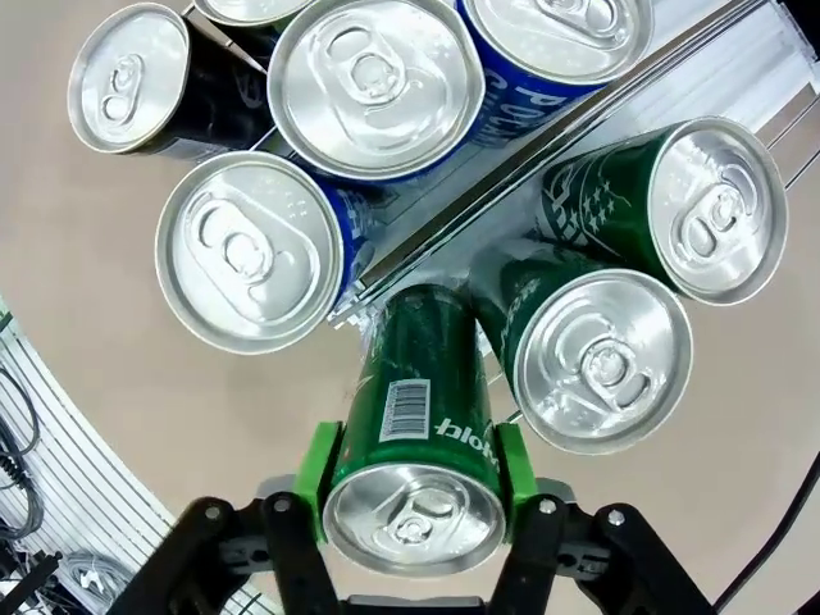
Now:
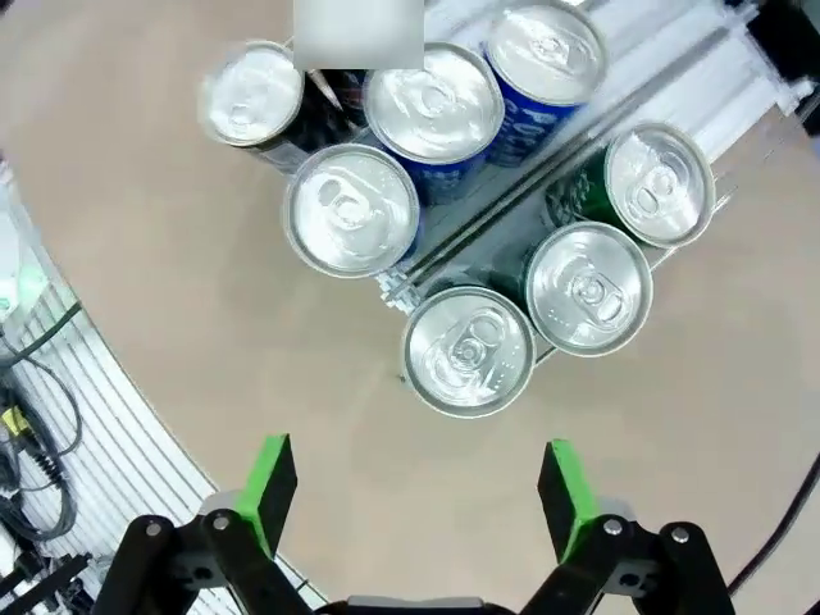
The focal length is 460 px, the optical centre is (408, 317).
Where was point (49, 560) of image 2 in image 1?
[24, 556]
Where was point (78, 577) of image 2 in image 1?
[54, 574]
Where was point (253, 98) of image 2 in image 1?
[130, 84]
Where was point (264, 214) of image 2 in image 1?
hidden
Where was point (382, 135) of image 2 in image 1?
[292, 135]
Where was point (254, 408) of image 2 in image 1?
[197, 429]
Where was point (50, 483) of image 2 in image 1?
[14, 482]
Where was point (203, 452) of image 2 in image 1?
[149, 474]
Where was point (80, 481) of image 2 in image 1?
[43, 479]
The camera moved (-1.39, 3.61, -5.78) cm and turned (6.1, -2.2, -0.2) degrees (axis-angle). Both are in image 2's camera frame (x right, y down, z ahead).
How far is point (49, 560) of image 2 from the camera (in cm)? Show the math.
In image 1: (24, 556)
Lens distortion: too large to triangulate
Depth by eye: about 55.2 cm
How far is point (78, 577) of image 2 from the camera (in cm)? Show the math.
In image 1: (54, 574)
Lens distortion: too large to triangulate
Depth by eye: about 51.7 cm
